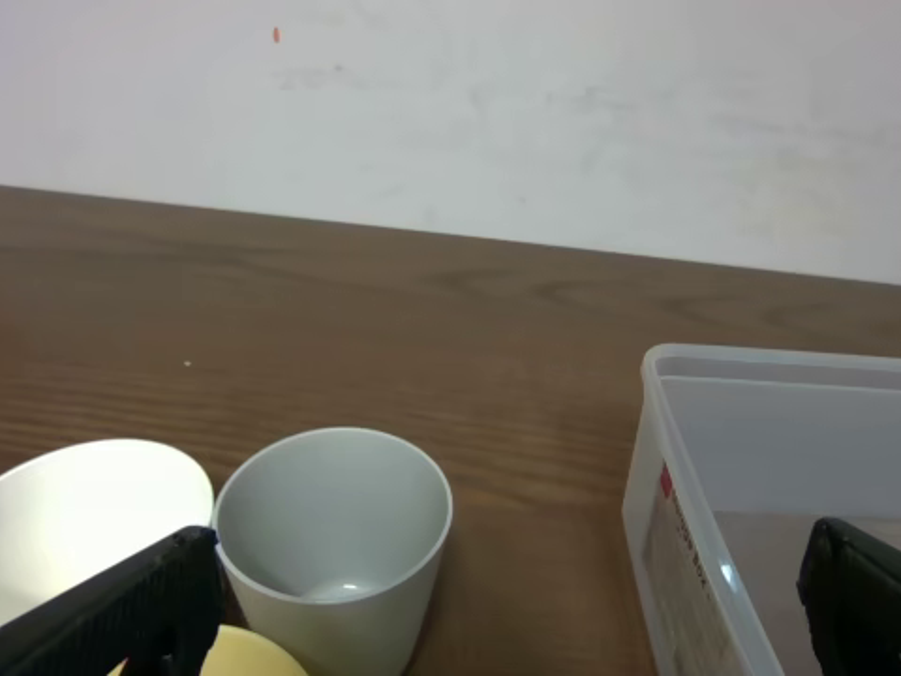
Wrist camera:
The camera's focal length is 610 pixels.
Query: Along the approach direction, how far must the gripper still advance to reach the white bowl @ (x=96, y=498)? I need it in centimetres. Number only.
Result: 9.9
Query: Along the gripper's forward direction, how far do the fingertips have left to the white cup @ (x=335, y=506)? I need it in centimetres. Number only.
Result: 12.1
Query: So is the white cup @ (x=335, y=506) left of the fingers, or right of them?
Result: left
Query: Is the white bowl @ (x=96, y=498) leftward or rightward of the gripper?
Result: left
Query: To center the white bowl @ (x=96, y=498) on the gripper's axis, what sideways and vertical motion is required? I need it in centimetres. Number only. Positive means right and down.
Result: (-14.5, 7.6)
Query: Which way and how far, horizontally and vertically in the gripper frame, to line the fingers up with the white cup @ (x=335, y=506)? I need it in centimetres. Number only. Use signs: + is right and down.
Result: (-6.6, 9.8)
